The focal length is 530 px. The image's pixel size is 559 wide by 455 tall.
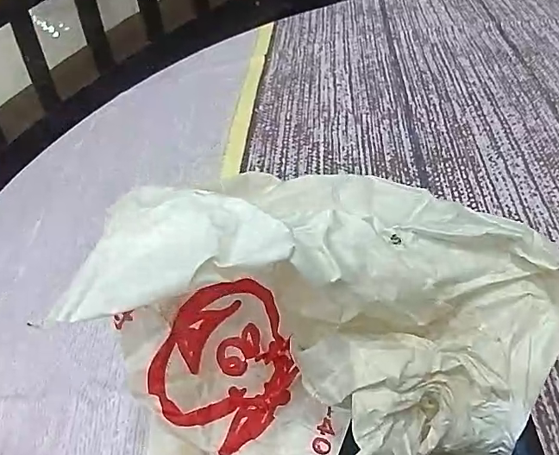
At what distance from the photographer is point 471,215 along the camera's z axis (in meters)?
0.10

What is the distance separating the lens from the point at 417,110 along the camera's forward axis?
0.26 metres

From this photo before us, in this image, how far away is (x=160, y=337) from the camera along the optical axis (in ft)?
0.41

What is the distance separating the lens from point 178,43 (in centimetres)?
110.8

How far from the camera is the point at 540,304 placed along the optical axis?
9.9 centimetres

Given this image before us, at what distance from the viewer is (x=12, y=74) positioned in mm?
940

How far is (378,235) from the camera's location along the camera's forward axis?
101 millimetres

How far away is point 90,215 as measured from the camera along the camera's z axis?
0.881 ft

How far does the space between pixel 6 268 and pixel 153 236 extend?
0.20 metres

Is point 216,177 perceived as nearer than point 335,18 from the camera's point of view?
Yes

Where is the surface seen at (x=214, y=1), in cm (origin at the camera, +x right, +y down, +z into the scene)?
(-18.6, -53.7, 119.7)

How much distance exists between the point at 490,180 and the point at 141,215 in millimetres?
157

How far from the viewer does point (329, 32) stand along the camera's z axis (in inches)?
14.28

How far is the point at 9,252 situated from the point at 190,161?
0.375 feet

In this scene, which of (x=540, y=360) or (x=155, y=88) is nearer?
(x=540, y=360)

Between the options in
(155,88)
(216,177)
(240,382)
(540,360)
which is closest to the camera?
(540,360)

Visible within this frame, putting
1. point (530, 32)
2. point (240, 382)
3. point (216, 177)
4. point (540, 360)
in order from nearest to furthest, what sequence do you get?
point (540, 360) → point (240, 382) → point (216, 177) → point (530, 32)

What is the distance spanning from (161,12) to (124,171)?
96.2cm

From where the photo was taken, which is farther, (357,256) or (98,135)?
(98,135)

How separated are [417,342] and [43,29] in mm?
1071

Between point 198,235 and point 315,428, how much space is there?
45mm

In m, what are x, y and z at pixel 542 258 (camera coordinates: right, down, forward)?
(0.053, 0.006, 0.098)

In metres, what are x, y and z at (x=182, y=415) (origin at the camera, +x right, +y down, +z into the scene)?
(-0.026, 0.045, 0.125)
